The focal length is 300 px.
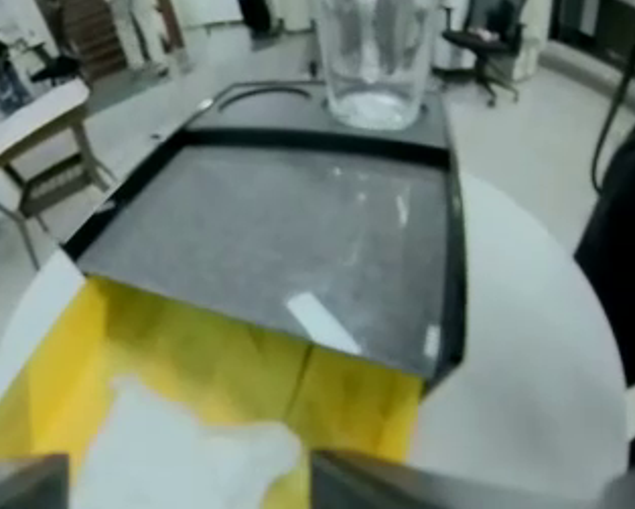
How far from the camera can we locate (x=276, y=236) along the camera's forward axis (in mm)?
166

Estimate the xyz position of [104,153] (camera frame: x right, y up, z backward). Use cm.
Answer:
(-155.4, 86.5, -195.2)

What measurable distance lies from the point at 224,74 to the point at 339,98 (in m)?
2.645

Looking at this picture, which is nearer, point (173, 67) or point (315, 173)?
point (315, 173)

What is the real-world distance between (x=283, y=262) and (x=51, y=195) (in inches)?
53.59

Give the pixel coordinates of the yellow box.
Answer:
(27, 404)

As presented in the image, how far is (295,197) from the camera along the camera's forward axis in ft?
0.615

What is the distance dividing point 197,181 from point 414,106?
0.159 meters

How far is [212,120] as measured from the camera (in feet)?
0.787

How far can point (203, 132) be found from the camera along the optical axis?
0.759 ft

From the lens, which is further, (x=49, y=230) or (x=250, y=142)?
(x=49, y=230)

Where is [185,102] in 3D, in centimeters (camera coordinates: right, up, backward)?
(-96.5, 127.6, -224.4)

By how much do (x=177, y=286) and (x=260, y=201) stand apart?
0.075 m

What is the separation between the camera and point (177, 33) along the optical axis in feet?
10.709

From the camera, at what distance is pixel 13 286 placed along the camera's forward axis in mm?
1035

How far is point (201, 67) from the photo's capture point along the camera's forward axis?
2.219m

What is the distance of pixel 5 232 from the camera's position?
1.364 m

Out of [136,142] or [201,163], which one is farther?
[136,142]
